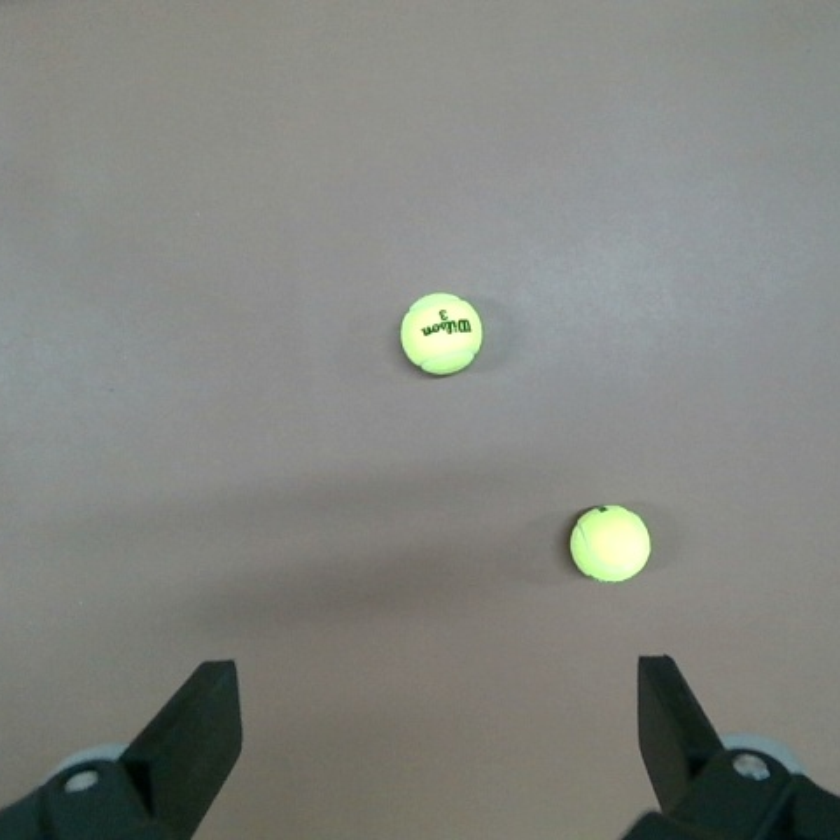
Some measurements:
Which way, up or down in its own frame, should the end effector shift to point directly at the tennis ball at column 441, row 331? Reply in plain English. For pointing at the tennis ball at column 441, row 331, the required vertical shift in the gripper's frame is up.
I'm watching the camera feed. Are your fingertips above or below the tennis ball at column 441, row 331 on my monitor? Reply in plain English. In the picture, the fingertips are below the tennis ball at column 441, row 331.
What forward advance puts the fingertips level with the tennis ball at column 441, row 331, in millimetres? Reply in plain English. The remaining forward travel before the fingers are even with the tennis ball at column 441, row 331 is 399 millimetres.
